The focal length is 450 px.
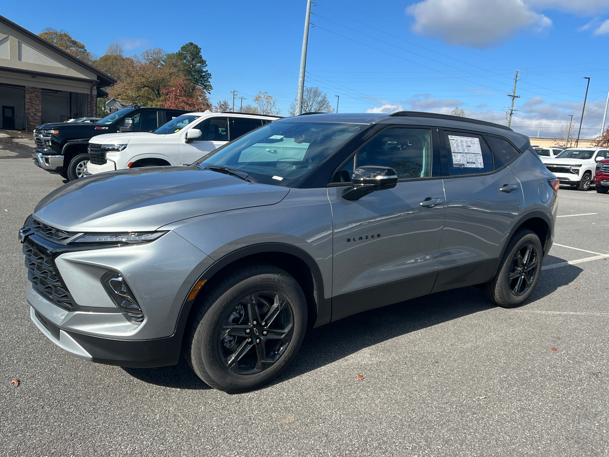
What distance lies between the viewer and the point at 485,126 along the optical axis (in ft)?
14.6

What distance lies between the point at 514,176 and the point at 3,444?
175 inches

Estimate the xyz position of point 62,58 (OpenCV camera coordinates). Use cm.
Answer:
(-1556, -1092, 2927)

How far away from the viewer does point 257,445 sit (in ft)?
7.95

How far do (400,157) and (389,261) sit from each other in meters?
0.84

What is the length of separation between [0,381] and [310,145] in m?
2.60

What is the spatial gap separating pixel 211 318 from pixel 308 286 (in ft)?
2.40

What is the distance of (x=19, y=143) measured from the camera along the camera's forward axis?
23.5 meters

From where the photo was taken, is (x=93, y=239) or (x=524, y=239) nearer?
(x=93, y=239)

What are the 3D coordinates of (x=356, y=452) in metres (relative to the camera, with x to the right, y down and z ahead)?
(0.28, 1.19, 2.42)

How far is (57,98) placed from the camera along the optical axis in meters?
36.5

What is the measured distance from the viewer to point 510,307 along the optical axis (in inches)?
184

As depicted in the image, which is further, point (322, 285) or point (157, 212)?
point (322, 285)

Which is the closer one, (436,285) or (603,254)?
(436,285)

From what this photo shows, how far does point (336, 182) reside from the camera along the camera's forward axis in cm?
316

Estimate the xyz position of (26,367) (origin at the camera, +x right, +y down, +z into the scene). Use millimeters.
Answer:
(-1842, 919, 3010)

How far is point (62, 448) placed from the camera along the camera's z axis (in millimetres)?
2303

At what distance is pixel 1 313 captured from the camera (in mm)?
3756

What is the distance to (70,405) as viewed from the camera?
265 centimetres

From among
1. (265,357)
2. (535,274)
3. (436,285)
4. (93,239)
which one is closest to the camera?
(93,239)

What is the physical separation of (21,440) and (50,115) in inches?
1573

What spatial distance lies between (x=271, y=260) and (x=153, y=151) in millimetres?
6199

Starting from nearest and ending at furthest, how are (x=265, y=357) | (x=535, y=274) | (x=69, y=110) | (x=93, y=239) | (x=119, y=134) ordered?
(x=93, y=239) < (x=265, y=357) < (x=535, y=274) < (x=119, y=134) < (x=69, y=110)
